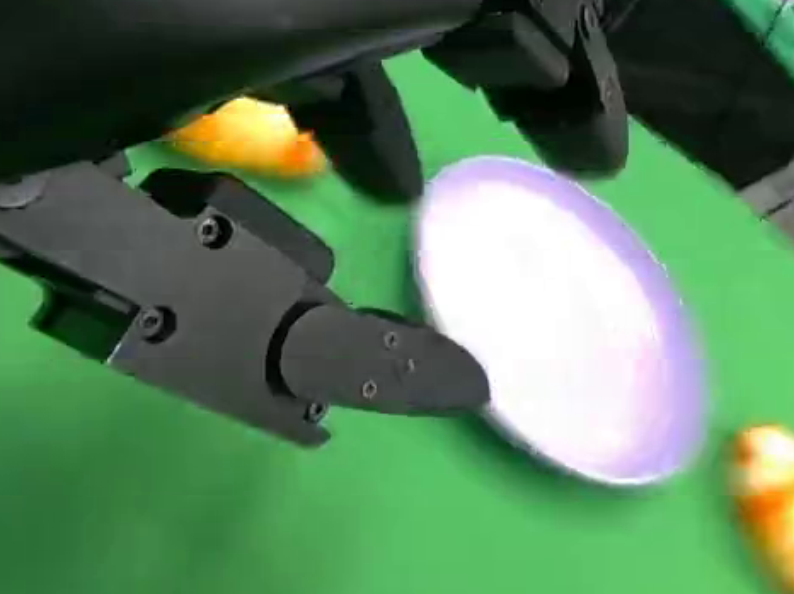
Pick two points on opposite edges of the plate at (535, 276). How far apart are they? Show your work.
Real size: about 19.3 cm
Opposite edges: (470, 158), (654, 481)
Size in pixels = sqrt((654 - 470)^2 + (481 - 158)^2) = 372 px
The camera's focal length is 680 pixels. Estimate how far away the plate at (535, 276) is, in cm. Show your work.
Depth = focal length * real size / size in pixels = 680 * 19.3 / 372 = 35.3 cm
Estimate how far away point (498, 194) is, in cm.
40.4
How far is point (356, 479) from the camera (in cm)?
25.7
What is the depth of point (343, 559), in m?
0.237
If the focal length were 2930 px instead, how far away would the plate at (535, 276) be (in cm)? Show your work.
Depth = focal length * real size / size in pixels = 2930 * 19.3 / 372 = 152.0 cm
